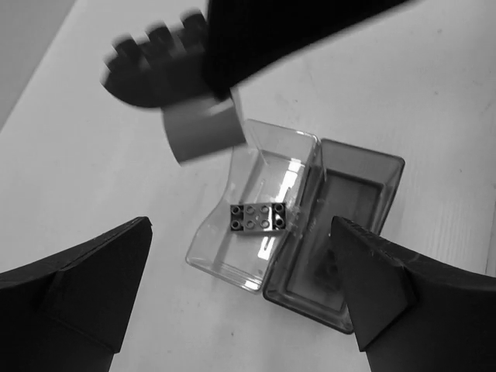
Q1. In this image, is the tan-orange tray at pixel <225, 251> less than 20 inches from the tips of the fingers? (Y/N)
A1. Y

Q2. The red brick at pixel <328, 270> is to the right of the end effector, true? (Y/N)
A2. Y

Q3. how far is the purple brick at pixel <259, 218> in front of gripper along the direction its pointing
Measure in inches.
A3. 4.0 inches

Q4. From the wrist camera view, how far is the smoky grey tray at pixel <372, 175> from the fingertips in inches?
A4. 8.7 inches

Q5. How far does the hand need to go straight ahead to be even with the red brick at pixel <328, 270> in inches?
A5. 1.7 inches

